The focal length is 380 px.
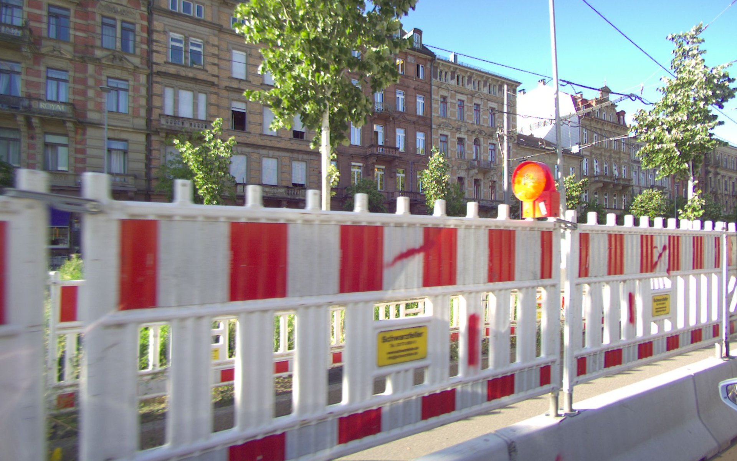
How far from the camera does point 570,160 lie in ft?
158

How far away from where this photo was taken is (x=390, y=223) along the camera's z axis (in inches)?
1360

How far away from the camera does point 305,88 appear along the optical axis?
1373mm

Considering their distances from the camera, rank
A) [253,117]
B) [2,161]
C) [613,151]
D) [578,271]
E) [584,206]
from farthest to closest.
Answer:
[613,151], [584,206], [2,161], [578,271], [253,117]

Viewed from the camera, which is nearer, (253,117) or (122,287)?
(253,117)

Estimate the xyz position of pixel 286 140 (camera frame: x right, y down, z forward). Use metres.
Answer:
(-0.30, -0.31, 1.34)

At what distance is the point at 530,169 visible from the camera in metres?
44.3

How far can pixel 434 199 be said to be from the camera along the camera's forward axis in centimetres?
1798

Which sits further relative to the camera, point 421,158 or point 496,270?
point 421,158

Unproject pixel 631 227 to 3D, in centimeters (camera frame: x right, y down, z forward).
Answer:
(3887, -82, 5652)

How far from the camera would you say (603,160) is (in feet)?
172

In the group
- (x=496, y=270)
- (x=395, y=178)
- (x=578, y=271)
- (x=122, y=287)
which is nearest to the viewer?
(x=496, y=270)

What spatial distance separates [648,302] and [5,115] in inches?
1219

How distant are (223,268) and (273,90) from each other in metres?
11.6

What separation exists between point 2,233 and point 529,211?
128ft

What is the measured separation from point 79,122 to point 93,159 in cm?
228

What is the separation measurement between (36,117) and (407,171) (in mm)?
26542

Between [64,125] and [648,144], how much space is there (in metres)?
29.5

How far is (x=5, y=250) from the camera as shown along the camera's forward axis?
2167cm

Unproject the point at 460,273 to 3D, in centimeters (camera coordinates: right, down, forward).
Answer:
(40, 17, 170)

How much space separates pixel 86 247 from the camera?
23.3m

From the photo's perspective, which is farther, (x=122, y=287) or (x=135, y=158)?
(x=135, y=158)

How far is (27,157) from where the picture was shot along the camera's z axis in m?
22.2
